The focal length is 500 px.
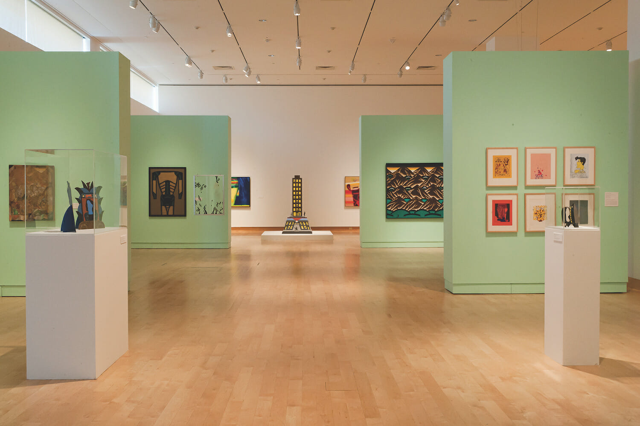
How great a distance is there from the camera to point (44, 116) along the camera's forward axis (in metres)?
8.84

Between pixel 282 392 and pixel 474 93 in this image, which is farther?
pixel 474 93

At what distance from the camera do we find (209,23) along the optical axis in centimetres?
1428

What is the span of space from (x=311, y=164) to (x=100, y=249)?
18484 mm

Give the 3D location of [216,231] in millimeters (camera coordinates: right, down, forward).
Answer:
(-3341, 588, 16094)

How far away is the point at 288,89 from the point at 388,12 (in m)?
10.1

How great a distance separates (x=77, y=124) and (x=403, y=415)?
777 centimetres

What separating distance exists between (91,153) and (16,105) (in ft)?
17.7

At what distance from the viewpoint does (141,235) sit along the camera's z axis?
16234 millimetres

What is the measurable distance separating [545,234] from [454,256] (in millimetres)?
3349

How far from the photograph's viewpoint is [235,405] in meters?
4.07

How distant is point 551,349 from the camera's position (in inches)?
206

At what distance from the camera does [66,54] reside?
896 centimetres

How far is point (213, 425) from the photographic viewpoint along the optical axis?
3.71 metres

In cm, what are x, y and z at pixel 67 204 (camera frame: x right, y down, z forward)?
(-243, -8, 477)

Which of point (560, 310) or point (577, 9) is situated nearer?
point (560, 310)

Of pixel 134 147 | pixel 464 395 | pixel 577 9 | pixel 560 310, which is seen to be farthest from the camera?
pixel 134 147

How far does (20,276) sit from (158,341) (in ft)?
13.9

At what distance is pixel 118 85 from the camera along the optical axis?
8.99 metres

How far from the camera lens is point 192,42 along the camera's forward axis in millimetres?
16188

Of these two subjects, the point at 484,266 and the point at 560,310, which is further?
the point at 484,266

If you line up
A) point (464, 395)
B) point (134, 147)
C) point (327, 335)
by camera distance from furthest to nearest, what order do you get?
1. point (134, 147)
2. point (327, 335)
3. point (464, 395)

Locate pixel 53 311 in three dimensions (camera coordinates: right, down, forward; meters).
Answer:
(-2.50, 0.93, 4.67)
